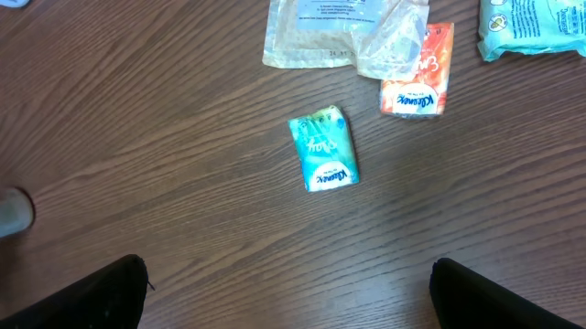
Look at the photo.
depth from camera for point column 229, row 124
around 32.9 cm
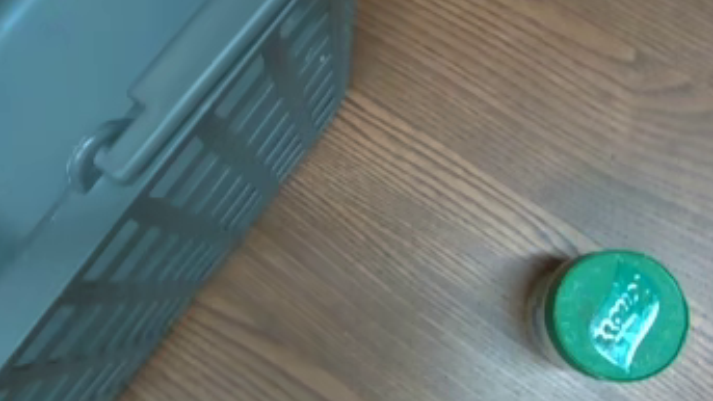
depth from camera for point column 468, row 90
around 44.9 cm
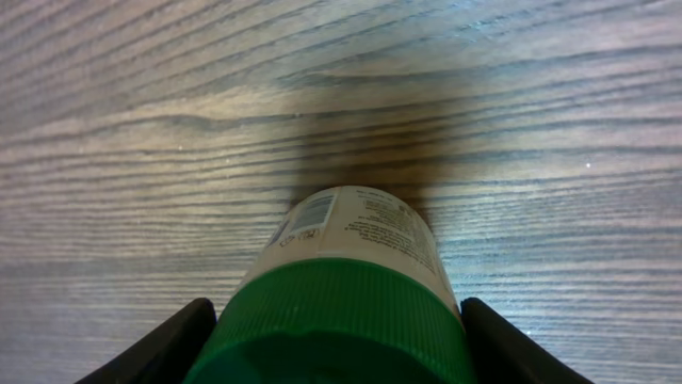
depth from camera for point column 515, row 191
around 12.9 cm
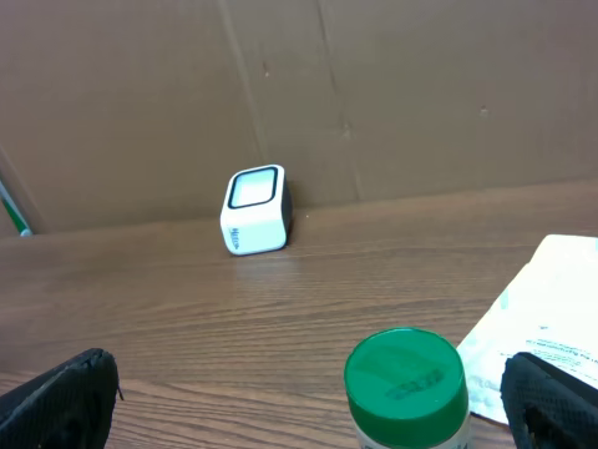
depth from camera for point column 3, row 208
around 104.0 cm
